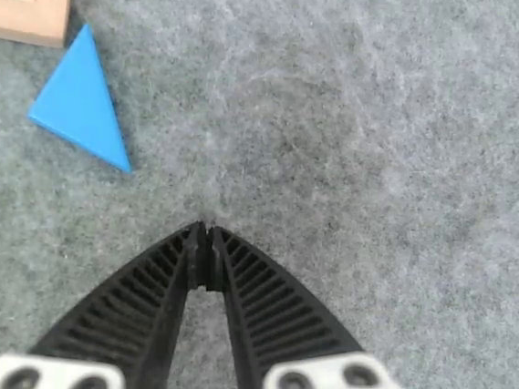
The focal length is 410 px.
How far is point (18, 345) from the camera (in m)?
0.125
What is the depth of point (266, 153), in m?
0.160
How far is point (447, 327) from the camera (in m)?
0.180
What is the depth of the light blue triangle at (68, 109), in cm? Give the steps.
Actual size ≈ 2.4 cm
Opposite edges: (32, 120), (109, 97)
Size in the image = √((109 − 32)² + (120 − 97)²) = 80 px
Distance from the camera = focal length × actual size ÷ size in the image = 410 × 2.4 ÷ 80 = 12.3 cm
